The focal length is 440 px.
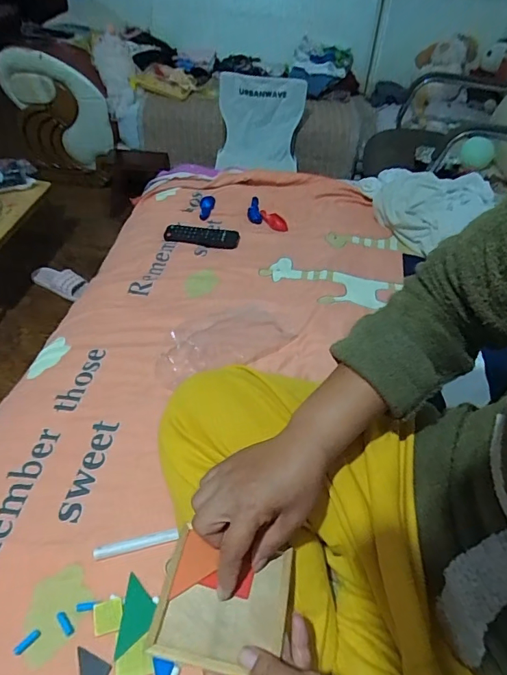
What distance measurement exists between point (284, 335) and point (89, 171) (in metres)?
1.83

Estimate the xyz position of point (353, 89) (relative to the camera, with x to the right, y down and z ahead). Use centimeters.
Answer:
(45.3, -113.0, 197.9)

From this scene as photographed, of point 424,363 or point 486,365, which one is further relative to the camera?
point 486,365

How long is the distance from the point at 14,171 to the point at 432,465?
5.327ft

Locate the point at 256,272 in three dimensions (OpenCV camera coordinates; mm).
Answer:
(7, -141, 948)

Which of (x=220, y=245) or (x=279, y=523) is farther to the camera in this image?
(x=220, y=245)

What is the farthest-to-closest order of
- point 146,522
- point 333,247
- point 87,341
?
point 333,247 > point 87,341 > point 146,522

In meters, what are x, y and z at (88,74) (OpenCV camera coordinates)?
(-0.721, -1.149, 1.903)

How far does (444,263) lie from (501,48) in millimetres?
2257

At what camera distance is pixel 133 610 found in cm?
49.2

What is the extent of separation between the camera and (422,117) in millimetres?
1910

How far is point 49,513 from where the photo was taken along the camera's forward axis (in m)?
0.56

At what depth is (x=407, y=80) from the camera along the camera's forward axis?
2.12 meters

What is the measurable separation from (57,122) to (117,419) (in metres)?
1.87

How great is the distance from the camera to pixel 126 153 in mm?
1957

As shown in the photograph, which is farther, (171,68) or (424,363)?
(171,68)

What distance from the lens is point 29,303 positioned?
150.2 centimetres

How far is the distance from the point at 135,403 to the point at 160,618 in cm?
37.4

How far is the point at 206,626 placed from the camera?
0.36 metres

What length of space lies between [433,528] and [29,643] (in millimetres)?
436

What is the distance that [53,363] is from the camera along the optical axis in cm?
75.0

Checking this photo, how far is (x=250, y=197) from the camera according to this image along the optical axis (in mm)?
1137

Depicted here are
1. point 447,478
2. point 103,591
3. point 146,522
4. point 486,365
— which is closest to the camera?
point 447,478
